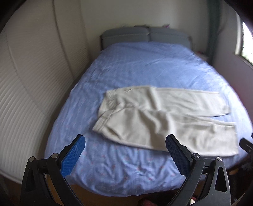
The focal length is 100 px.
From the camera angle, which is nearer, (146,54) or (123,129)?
(123,129)

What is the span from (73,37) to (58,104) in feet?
4.123

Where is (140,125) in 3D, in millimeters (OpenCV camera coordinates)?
(73, 87, 439)

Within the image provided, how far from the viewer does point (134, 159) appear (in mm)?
357

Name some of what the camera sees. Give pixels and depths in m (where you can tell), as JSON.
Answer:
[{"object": "white ribbed wall panel", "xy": [23, 95]}, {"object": "blue bedspread", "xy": [139, 66], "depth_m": 0.859}]

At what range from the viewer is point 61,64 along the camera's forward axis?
113.7 cm

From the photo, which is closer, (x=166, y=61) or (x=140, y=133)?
(x=140, y=133)

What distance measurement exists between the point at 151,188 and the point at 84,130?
42.0cm

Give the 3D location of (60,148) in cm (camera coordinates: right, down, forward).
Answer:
(-33.6, 21.8, 40.0)

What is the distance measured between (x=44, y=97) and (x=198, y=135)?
1426mm

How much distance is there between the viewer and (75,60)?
1.483m

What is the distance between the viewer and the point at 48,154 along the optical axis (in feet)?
1.215

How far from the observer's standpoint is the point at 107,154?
0.379 meters

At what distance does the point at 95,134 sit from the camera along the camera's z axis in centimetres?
44.8

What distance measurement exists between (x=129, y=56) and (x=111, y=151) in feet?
3.551

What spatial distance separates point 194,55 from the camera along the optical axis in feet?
3.884

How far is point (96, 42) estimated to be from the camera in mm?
1804

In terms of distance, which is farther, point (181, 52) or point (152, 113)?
point (181, 52)
